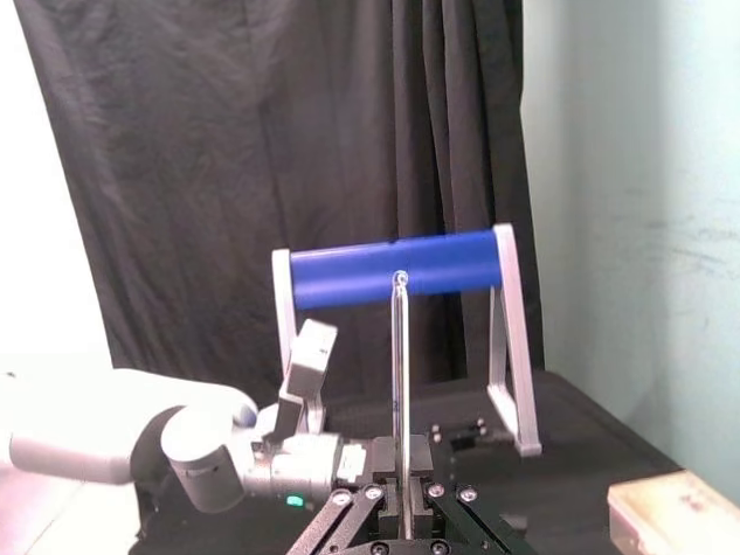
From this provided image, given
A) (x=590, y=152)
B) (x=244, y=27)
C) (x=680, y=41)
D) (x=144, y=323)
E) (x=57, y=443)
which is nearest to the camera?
(x=57, y=443)

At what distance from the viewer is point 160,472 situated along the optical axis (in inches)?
17.19

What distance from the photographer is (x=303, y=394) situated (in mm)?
313

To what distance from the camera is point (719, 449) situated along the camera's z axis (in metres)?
0.79

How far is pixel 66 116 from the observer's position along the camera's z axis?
135.3cm

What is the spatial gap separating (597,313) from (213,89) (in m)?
1.15

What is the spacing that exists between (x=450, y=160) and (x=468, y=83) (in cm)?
14.3

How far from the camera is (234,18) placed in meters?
1.19

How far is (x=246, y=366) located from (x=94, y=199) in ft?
2.24

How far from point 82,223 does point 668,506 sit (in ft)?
5.12

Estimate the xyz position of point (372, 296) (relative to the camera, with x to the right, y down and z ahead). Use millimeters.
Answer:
(3, 23, 567)

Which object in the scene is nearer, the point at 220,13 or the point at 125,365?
the point at 220,13

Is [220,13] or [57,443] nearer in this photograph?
[57,443]

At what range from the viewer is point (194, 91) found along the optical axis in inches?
49.43

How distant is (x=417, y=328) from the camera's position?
1088 millimetres

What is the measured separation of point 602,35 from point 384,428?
891 mm

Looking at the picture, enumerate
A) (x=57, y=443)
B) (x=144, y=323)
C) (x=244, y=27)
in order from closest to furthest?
1. (x=57, y=443)
2. (x=244, y=27)
3. (x=144, y=323)

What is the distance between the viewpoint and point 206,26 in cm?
121.4

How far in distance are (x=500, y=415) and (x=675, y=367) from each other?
459 millimetres

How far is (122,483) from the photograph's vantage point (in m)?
0.40

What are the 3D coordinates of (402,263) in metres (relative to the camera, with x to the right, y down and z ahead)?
(0.040, -0.017, 0.567)

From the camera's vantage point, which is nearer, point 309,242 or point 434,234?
point 434,234

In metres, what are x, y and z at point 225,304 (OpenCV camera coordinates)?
(-0.429, 0.080, 1.363)
